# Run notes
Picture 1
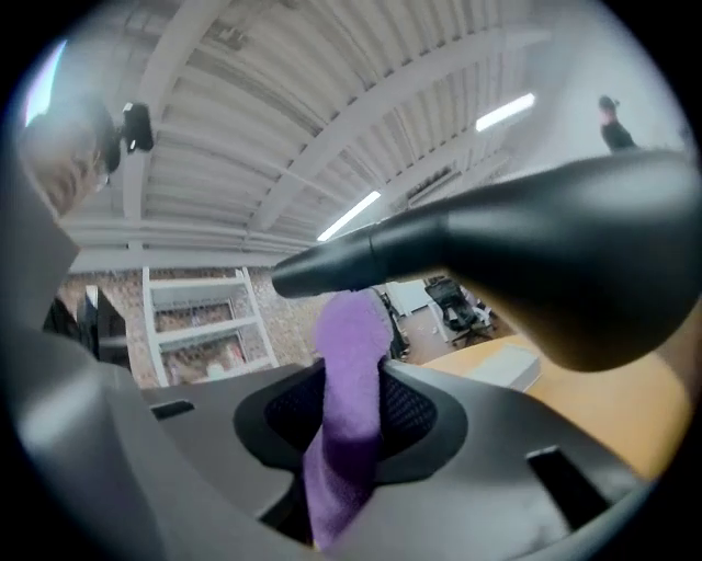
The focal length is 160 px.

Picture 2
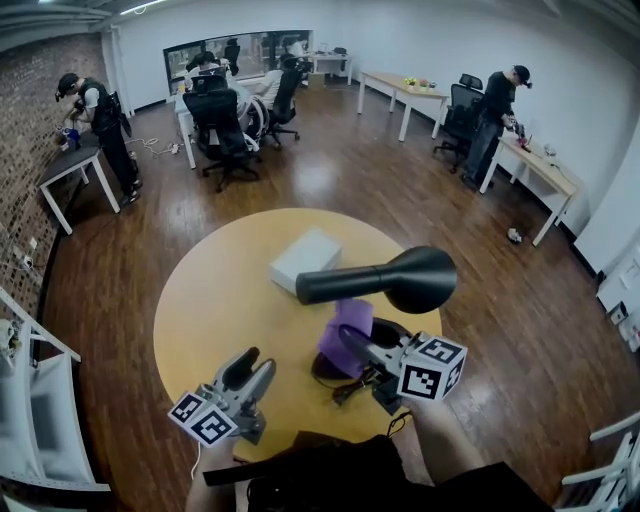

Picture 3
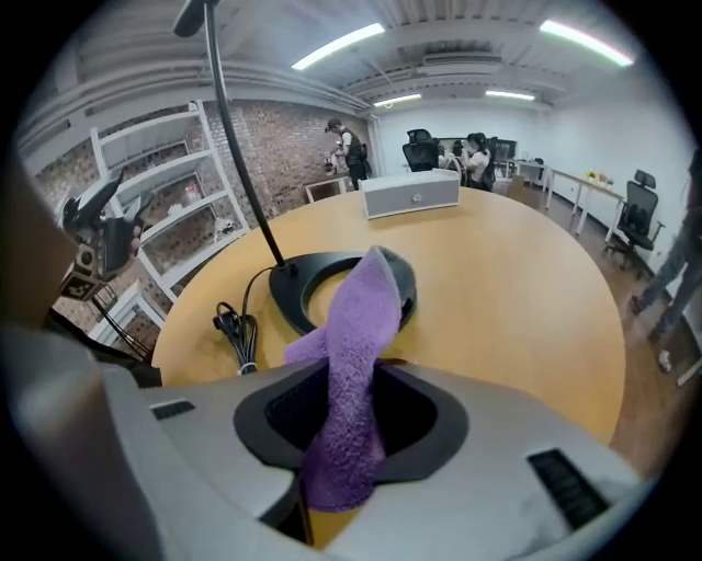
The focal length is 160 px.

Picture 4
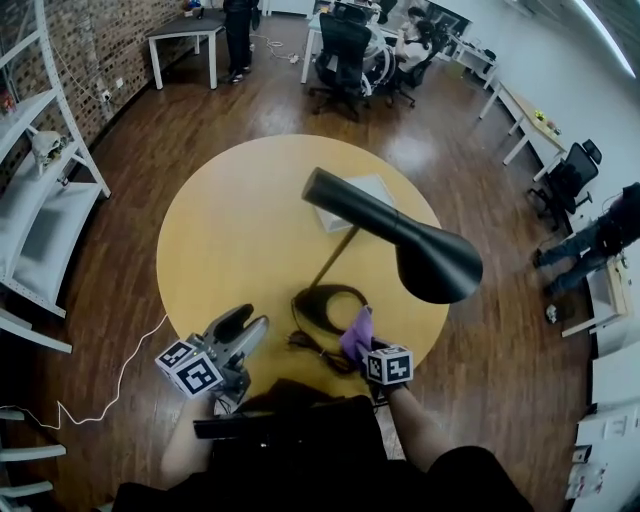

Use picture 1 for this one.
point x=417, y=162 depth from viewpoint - 2.45 meters
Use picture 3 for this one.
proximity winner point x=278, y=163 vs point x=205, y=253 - point x=205, y=253
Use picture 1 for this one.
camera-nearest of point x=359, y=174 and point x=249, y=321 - point x=249, y=321
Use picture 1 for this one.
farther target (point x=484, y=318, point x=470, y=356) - point x=484, y=318
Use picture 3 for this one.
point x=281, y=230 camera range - 0.51 meters
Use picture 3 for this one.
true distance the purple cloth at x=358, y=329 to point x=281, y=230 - 0.51 meters
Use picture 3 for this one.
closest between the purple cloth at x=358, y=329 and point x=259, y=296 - the purple cloth at x=358, y=329
